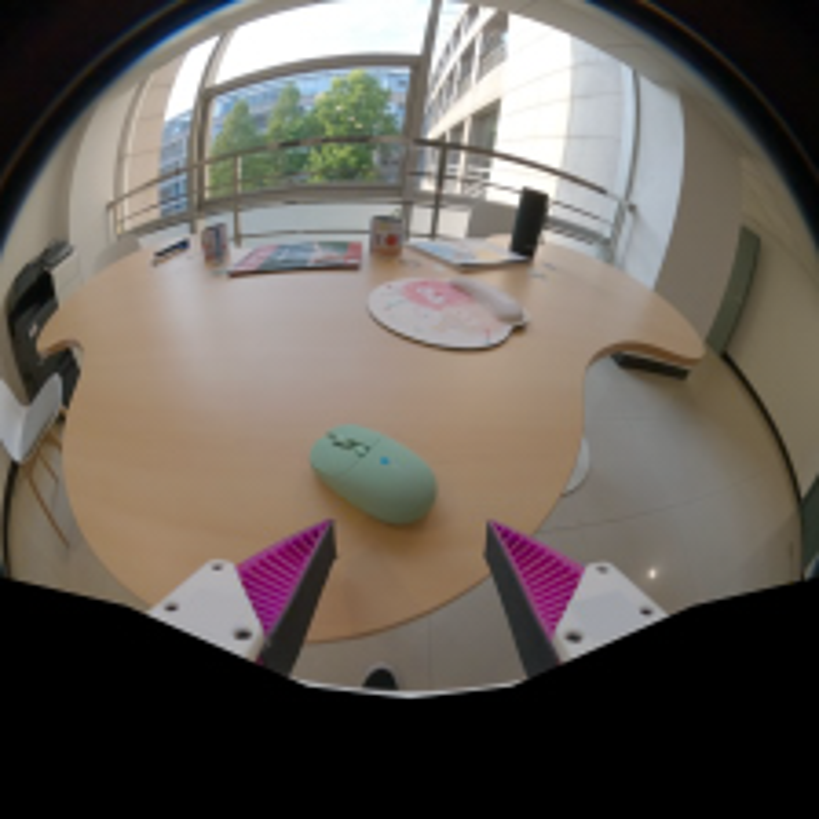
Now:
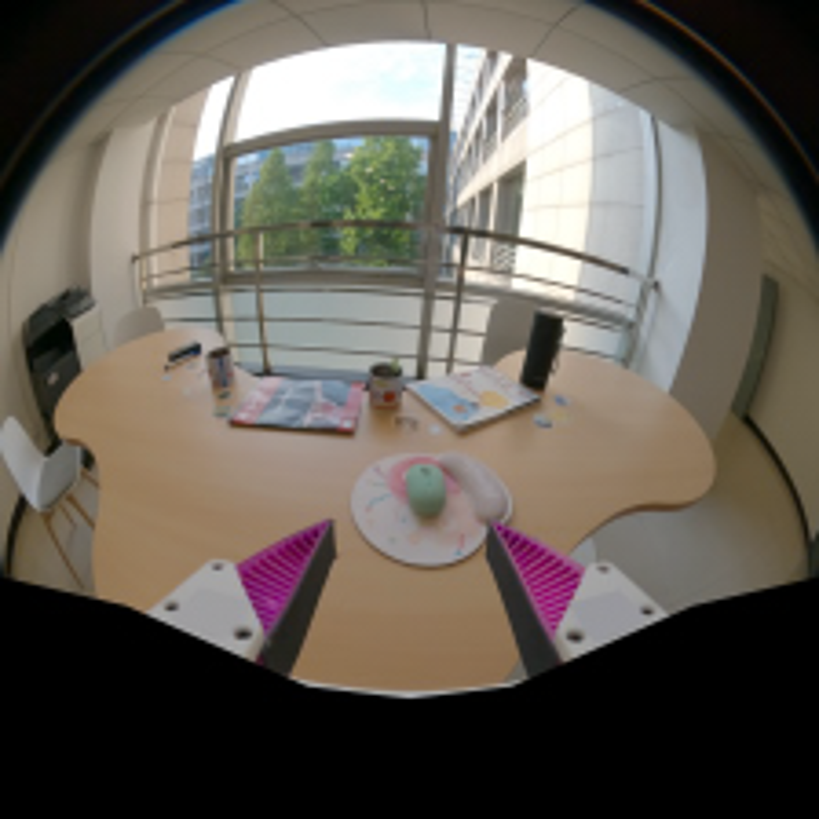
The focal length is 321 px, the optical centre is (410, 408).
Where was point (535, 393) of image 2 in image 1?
[525, 257]
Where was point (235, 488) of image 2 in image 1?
[239, 311]
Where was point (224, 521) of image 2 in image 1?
[228, 335]
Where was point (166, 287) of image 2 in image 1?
[139, 226]
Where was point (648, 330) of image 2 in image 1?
[626, 245]
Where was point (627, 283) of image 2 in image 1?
[603, 202]
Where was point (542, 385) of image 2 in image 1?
[532, 253]
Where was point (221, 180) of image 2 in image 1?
[199, 119]
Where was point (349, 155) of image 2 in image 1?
[330, 84]
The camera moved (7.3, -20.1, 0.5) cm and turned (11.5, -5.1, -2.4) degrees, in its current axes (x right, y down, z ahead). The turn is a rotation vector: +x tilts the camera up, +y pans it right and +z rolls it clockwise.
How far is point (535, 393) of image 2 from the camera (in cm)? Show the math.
In image 1: (525, 257)
Lens distortion: too large to triangulate
Estimated depth: about 80.8 cm
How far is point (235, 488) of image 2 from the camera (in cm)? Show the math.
In image 1: (239, 311)
Lens distortion: too large to triangulate
Estimated depth: about 46.4 cm
